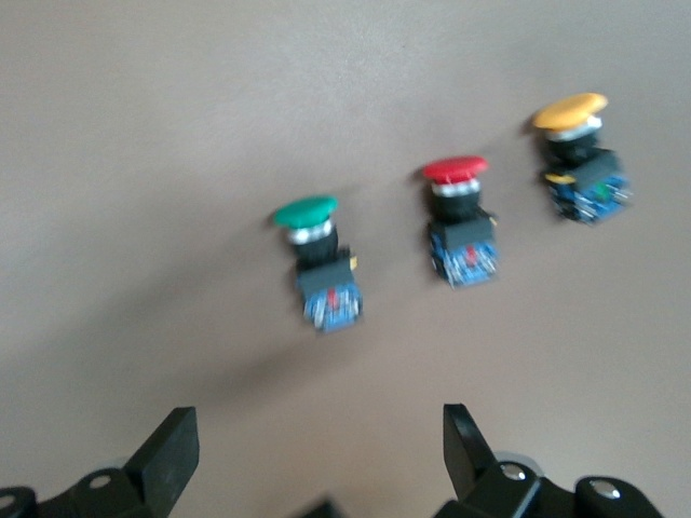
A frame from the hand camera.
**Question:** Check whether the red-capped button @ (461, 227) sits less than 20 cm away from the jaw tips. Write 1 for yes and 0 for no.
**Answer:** 1

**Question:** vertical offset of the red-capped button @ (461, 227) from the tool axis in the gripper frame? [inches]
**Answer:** 2.7 in up.

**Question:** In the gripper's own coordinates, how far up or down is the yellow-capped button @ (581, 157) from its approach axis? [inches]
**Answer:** 4.5 in up.

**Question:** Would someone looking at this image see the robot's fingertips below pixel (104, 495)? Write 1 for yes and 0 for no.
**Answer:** 0.

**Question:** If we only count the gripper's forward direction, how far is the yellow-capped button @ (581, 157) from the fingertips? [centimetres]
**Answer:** 11.1 cm.

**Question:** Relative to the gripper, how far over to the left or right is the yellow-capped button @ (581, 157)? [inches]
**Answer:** 6.3 in right.

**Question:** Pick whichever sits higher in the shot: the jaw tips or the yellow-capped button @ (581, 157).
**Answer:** The yellow-capped button @ (581, 157).

